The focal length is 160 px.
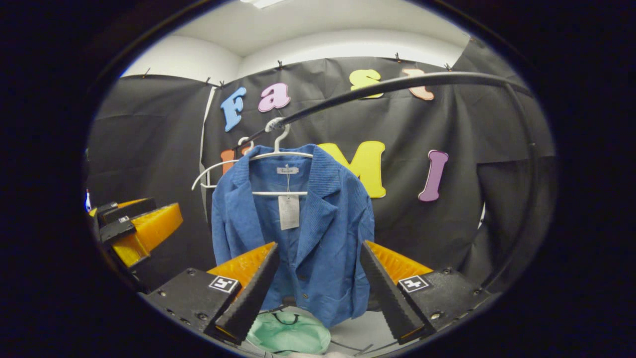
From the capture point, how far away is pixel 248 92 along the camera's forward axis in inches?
33.07

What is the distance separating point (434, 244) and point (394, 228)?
12.56 inches

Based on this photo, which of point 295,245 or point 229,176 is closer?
point 229,176

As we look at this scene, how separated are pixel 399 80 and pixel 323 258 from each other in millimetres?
394

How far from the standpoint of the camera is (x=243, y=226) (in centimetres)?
31.1

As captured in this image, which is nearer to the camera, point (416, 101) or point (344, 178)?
point (344, 178)

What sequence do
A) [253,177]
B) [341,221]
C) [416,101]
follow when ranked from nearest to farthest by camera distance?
1. [341,221]
2. [253,177]
3. [416,101]

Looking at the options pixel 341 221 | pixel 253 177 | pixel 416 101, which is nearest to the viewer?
pixel 341 221

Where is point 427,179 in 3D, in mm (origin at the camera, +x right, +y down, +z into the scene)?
(533, -19, 654)

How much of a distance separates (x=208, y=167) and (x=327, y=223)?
102.8 cm

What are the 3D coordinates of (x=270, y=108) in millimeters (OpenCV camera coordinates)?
(-297, -509, 820)

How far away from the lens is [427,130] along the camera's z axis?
62.9cm

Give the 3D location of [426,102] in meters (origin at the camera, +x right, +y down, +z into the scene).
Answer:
(0.582, -0.500, 0.608)

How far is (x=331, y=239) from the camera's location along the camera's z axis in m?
0.320

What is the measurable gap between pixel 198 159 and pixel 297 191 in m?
0.960

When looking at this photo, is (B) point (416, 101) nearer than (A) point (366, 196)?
No

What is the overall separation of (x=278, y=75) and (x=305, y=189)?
982 mm

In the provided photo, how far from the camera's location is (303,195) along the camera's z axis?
1.166 ft

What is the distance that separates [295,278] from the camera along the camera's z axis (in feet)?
1.303

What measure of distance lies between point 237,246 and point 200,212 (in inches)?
31.82

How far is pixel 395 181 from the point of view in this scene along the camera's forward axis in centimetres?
69.6

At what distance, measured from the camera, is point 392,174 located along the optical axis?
2.286 ft

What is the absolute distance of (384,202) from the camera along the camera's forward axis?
716 millimetres
